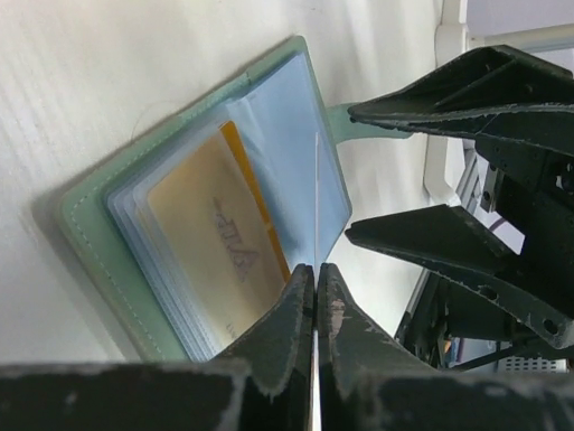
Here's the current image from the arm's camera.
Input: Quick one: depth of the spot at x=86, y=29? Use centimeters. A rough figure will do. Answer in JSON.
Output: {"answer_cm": 14}
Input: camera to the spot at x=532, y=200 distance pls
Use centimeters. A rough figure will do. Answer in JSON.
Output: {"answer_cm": 25}
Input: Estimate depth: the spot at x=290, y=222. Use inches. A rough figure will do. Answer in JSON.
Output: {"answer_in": 8}
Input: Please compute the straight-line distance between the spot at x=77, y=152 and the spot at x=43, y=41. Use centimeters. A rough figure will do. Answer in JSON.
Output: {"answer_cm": 3}
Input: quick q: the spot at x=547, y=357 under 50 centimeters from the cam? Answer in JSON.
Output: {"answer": true}
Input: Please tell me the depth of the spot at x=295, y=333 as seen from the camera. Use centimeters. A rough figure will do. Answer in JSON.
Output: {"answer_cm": 9}
